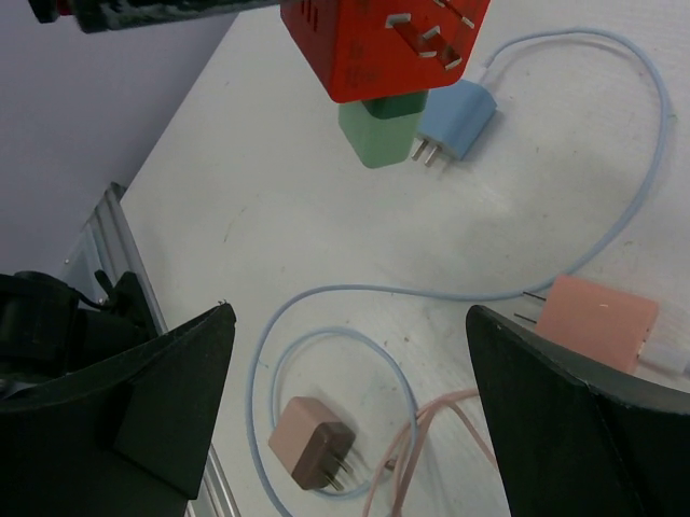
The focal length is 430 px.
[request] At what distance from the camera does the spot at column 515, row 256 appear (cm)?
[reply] Around 24.5cm
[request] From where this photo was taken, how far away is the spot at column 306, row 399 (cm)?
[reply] Around 29.1cm
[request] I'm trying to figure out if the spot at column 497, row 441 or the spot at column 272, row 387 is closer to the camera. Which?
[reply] The spot at column 497, row 441
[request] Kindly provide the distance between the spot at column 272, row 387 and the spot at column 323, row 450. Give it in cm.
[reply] Around 8.5cm
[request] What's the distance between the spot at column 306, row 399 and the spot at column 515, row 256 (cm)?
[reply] Around 16.5cm
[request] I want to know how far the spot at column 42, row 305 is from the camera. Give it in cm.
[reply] Around 35.2cm
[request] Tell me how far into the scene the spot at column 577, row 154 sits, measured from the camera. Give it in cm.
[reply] Around 24.0cm
